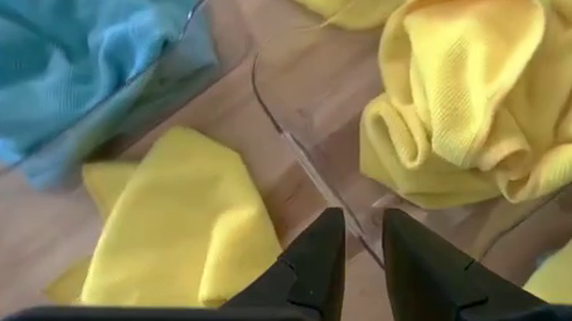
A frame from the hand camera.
[request] In this image, which is closer: the surface at (237,205) or the surface at (466,37)?
[reply] The surface at (466,37)
[request] In this image, which is closer: the surface at (228,268) or the surface at (198,123)?
[reply] The surface at (228,268)
[request] How far does the camera sit from the surface at (265,164)? Roughly is fine.
[reply] 33 centimeters
[request] So how far is the surface at (289,120) from the surface at (228,268)? Roughly is fine.
[reply] 13 centimeters
[request] The surface at (265,164) and the surface at (237,205): distance? Roughly is fine.
[reply] 4 centimeters
[request] I want to know how far the surface at (359,142) is from the camera. Roughly is fine.
[reply] 32 centimeters
